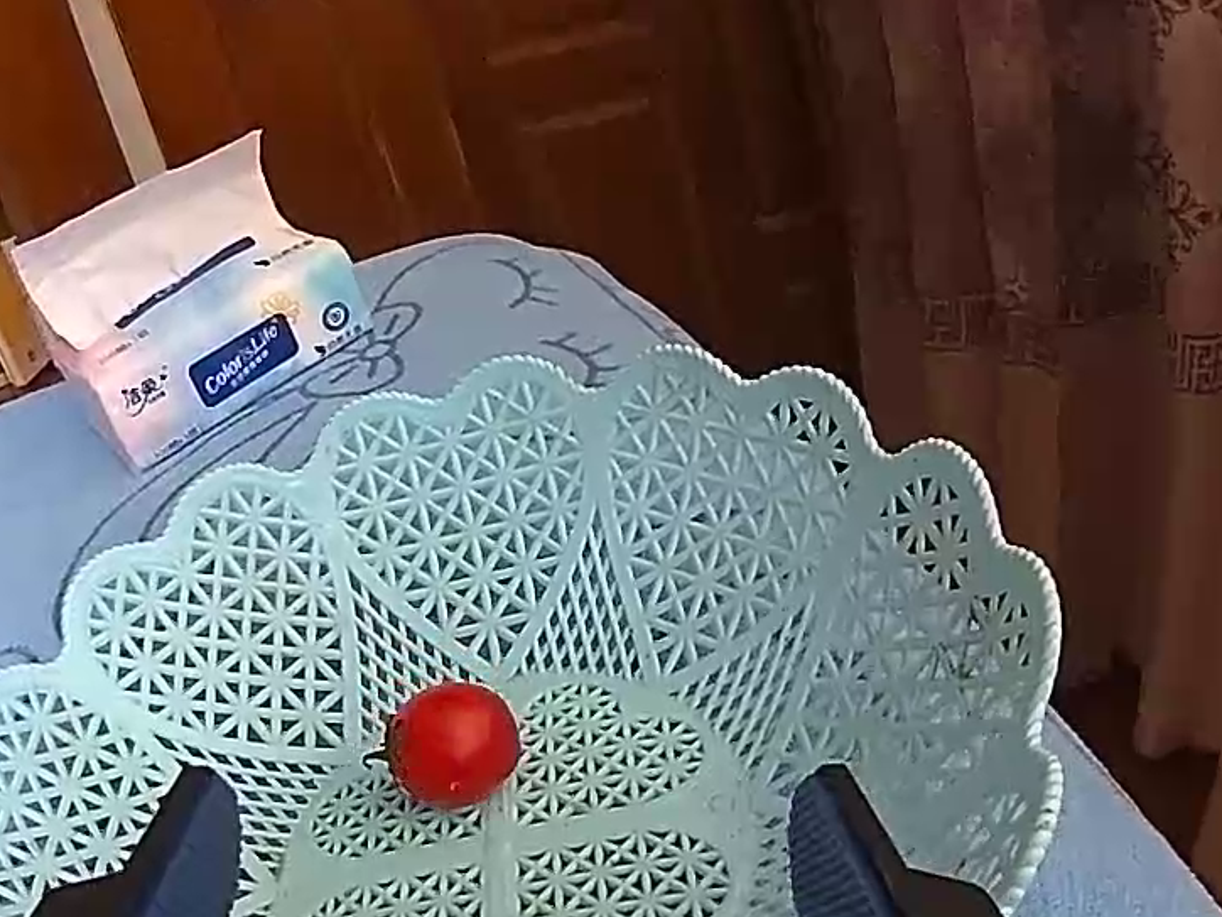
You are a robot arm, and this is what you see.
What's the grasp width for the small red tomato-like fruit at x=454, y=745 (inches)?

about 1.1in

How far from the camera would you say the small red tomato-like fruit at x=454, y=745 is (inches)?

about 8.4in

